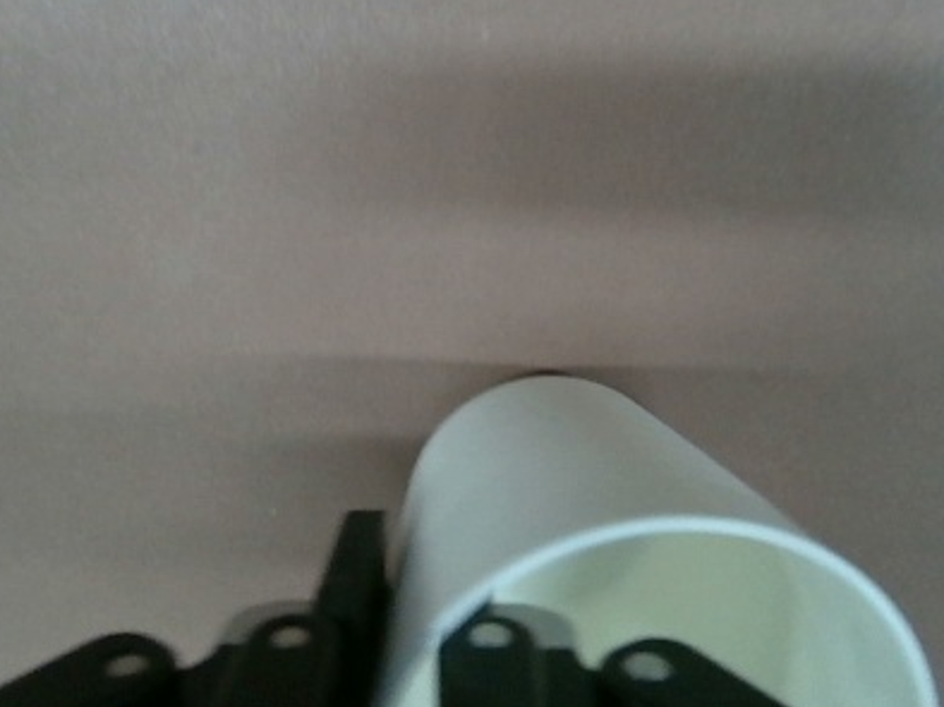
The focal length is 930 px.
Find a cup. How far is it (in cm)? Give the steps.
Location: (561, 502)
Opposite edges: (397, 598), (868, 578)
Size in pixels = √((868 - 397)² + (598 - 578)²) = 471 px
Actual size ≈ 6.6 cm
Depth = focal length · actual size / size in pixels = 930 · 6.6 / 471 = 13.0 cm
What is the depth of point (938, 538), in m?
0.205
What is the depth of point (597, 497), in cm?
12.6
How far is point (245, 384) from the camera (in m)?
0.201
